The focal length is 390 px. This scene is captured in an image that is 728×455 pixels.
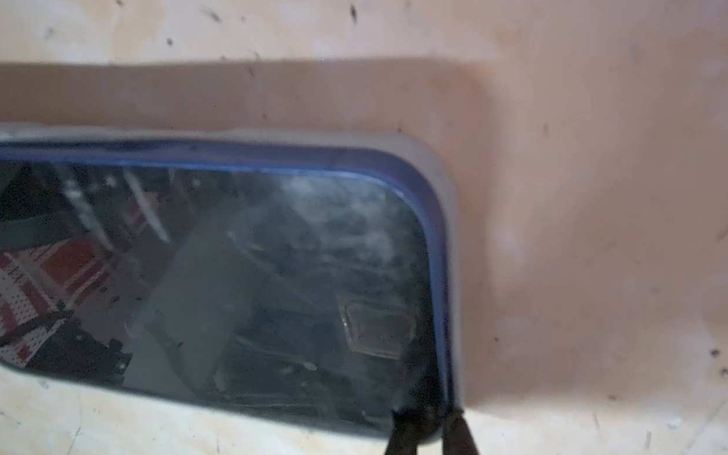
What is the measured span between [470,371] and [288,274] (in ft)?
0.15

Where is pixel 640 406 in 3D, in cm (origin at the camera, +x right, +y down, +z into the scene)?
(6.0, 3.7, 7.6)

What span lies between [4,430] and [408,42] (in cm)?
22.5

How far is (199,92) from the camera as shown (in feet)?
0.25

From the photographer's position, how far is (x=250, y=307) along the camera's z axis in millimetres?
90

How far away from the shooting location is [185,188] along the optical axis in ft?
0.26

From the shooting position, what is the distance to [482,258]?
7.3cm

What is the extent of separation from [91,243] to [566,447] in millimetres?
118

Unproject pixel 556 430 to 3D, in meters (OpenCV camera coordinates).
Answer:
(0.047, 0.046, 0.088)

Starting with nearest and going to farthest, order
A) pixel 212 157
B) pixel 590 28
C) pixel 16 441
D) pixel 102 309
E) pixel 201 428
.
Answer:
pixel 590 28 < pixel 212 157 < pixel 102 309 < pixel 201 428 < pixel 16 441

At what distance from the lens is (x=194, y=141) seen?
0.258 ft

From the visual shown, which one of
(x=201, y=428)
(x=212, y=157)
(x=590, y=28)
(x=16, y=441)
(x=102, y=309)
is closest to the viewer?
(x=590, y=28)

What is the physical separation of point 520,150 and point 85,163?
80 mm

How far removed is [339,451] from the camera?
121 mm

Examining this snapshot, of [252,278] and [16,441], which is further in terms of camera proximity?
[16,441]

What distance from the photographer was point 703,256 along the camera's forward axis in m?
0.06

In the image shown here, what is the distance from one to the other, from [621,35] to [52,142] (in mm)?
103

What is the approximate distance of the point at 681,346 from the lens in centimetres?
6.7

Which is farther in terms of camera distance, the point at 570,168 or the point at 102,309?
the point at 102,309

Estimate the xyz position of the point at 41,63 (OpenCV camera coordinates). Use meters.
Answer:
(-0.060, -0.029, 0.087)

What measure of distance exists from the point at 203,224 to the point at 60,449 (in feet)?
0.53

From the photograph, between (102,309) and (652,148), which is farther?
(102,309)

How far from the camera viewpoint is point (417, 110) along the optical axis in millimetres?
64
